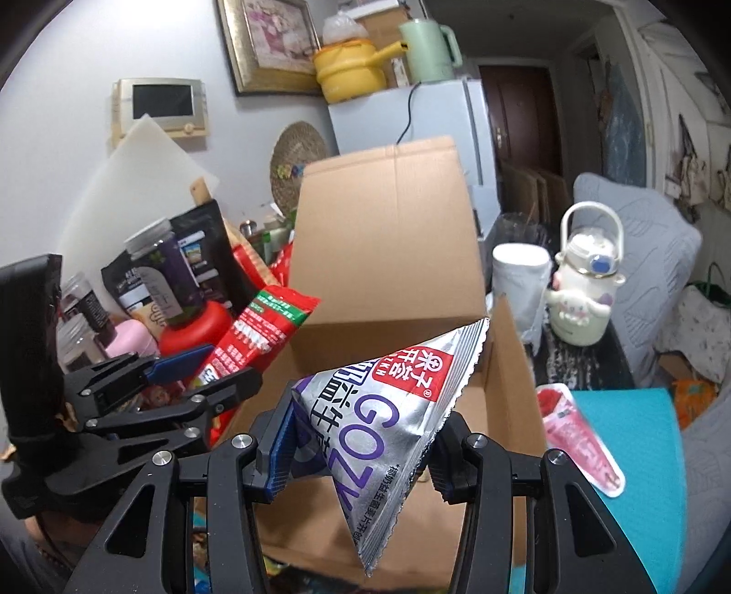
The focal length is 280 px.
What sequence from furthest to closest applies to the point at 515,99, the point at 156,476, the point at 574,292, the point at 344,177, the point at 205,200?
the point at 515,99, the point at 344,177, the point at 205,200, the point at 574,292, the point at 156,476

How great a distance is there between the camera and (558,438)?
21.0 cm

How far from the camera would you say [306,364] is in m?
0.37

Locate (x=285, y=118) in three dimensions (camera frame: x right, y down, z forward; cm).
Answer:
(-23.0, -60.2, 70.4)

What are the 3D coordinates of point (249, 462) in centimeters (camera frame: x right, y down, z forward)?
(-3.3, 4.5, 7.0)

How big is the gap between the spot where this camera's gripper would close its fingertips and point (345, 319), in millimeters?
184

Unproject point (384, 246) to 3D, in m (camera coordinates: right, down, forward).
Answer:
(0.028, -0.074, 0.314)

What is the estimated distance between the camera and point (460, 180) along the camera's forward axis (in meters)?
0.30

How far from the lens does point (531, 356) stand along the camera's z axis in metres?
0.33

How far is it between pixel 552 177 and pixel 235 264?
112.5cm

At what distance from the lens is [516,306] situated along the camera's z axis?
1.053 ft

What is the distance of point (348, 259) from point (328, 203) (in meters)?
0.09

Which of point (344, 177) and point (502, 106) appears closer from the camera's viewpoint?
point (344, 177)

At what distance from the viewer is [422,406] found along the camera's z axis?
0.07 m

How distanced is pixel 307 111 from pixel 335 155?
198mm

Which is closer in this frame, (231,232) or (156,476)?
(156,476)

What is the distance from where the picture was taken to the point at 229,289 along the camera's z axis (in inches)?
13.73

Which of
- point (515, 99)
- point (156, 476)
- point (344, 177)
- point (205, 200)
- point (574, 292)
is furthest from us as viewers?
point (515, 99)

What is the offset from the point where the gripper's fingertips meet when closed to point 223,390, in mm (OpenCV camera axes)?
(-76, 7, 8)

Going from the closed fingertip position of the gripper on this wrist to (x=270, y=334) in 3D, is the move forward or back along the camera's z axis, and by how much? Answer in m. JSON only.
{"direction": "forward", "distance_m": 0.041}

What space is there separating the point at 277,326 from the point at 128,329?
30.1 centimetres

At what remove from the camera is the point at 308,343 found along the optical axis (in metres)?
0.34

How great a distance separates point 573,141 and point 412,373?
362.9 cm

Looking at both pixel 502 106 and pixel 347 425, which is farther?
pixel 502 106

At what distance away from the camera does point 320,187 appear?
0.36 m

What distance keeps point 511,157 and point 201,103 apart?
3609 millimetres

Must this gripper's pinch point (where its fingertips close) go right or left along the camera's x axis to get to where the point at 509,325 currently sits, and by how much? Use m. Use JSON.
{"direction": "right", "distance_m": 0.124}
